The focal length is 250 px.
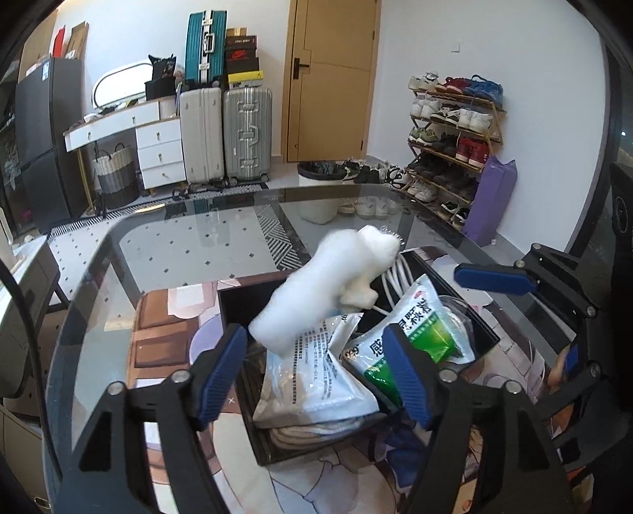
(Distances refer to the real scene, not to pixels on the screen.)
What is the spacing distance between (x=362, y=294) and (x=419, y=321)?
0.147 ft

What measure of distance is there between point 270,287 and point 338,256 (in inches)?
2.19

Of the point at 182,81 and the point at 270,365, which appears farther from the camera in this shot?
the point at 182,81

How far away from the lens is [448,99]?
1174 millimetres

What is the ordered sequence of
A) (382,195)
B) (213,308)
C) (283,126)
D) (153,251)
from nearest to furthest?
1. (213,308)
2. (153,251)
3. (382,195)
4. (283,126)

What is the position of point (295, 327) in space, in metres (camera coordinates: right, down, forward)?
(-0.012, 0.043, 0.143)

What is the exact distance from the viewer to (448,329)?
0.139 meters

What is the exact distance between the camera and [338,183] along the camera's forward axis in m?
1.157

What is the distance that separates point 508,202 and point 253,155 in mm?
1768

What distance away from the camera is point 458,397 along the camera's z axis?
2.41 inches

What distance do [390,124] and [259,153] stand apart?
1311 mm

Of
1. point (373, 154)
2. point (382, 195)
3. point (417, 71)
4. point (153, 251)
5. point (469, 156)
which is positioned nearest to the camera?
point (153, 251)

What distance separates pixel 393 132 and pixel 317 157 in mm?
816

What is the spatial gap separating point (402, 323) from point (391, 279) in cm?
4.0

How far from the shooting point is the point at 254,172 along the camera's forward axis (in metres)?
1.710

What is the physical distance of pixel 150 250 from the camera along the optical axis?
0.317 m

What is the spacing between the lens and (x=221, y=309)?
0.482ft

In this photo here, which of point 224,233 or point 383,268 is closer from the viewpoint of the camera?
point 383,268

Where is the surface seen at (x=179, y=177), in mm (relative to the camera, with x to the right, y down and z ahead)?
(-1013, -596, 1537)

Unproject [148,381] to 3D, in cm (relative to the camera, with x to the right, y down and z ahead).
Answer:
(-14.9, 10.9, 15.8)

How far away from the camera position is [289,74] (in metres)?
1.737

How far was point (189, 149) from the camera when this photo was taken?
1.433 m
